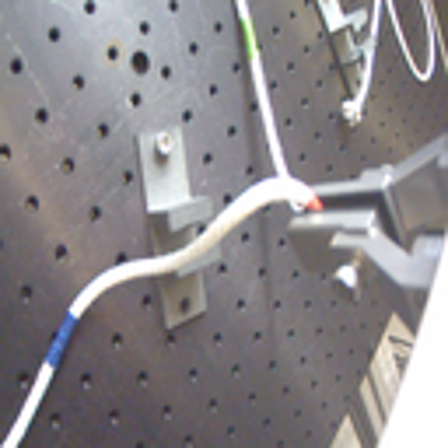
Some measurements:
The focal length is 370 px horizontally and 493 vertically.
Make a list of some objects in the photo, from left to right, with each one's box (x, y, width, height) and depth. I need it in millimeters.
gray metal bracket: [136, 126, 84, 203]; 183 mm
gray metal bracket: [315, 0, 56, 98]; 296 mm

